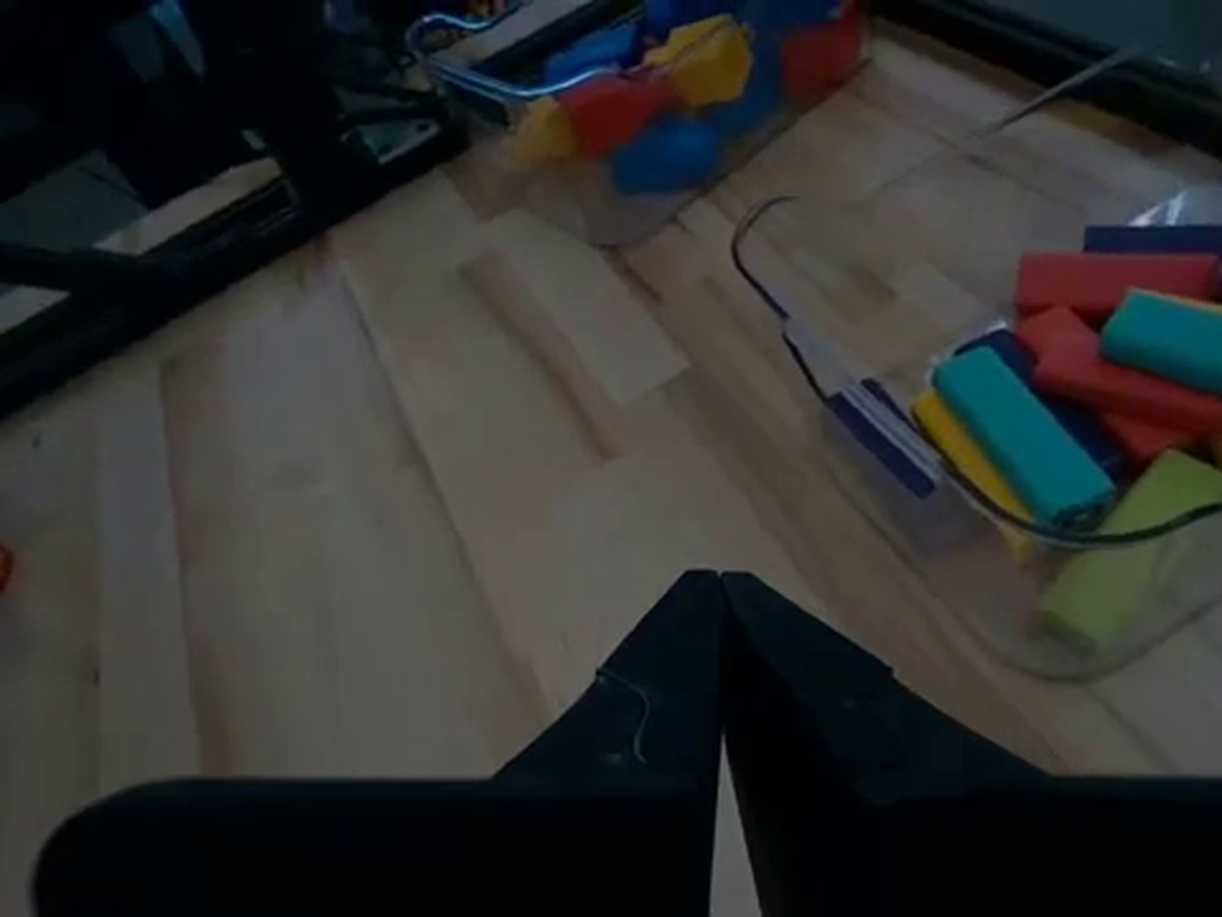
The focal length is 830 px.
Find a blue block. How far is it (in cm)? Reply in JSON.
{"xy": [1052, 472], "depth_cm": 27.1}
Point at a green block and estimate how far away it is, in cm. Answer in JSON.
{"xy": [1108, 582], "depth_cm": 26.0}
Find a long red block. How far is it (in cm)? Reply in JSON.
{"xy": [1121, 390], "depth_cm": 28.5}
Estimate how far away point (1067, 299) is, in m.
0.33
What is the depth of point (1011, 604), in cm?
28.3
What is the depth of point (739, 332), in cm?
40.3
